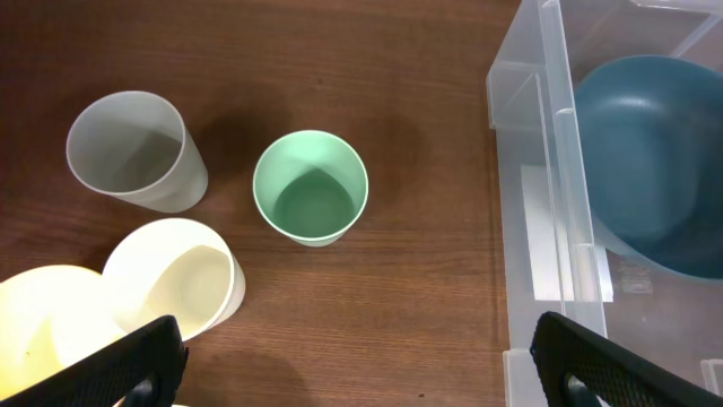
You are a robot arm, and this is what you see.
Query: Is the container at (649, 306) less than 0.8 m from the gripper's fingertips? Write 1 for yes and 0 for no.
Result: 1
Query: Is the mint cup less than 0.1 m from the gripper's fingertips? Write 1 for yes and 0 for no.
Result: 0
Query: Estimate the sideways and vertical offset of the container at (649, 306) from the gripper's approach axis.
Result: right 0.253 m; down 0.150 m
